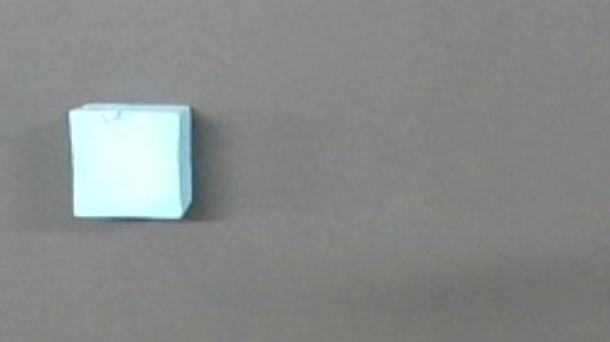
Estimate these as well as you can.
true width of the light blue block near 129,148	6.4 cm
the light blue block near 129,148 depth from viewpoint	52.2 cm
